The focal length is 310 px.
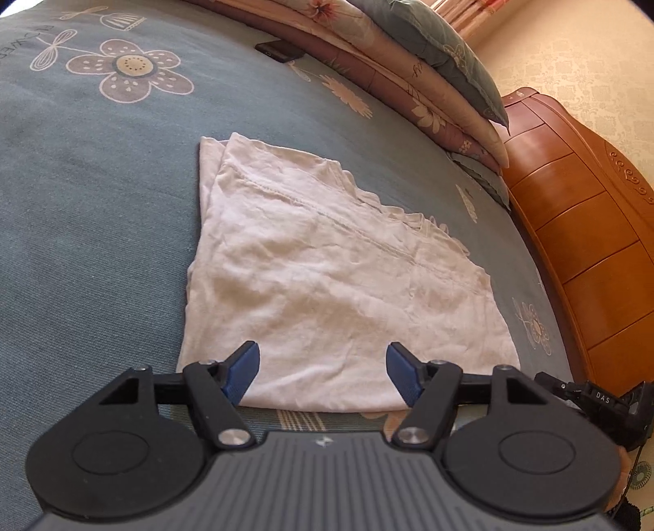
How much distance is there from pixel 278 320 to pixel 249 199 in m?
0.105

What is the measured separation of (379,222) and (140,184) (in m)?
0.271

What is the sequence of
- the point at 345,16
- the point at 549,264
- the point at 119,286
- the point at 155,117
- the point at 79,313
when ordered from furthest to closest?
the point at 549,264, the point at 345,16, the point at 155,117, the point at 119,286, the point at 79,313

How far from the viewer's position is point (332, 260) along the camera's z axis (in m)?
0.272

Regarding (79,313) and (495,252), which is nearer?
(79,313)

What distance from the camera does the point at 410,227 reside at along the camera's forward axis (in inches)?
16.84

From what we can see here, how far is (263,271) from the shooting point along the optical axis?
21.6cm

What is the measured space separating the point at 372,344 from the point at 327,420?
0.083 m

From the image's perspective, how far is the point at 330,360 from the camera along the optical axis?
223 mm

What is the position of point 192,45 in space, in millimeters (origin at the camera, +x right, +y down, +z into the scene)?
(-209, -365, 347)

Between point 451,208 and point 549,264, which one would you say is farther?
point 549,264

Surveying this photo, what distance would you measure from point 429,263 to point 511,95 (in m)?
1.670

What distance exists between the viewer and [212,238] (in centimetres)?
19.1

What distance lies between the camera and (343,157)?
0.415 metres

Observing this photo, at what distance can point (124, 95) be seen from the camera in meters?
0.224

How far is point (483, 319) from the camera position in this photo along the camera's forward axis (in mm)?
408

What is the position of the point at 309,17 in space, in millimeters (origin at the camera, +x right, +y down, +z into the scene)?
(-35, -662, 571)

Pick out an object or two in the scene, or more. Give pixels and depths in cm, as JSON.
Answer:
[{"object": "wooden headboard", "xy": [581, 213], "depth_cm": 85.1}, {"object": "blue-green bedspread", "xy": [82, 204], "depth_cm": 15.8}, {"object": "dark phone", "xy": [280, 51], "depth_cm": 53.7}, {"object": "white garment", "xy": [327, 278], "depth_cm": 25.5}]
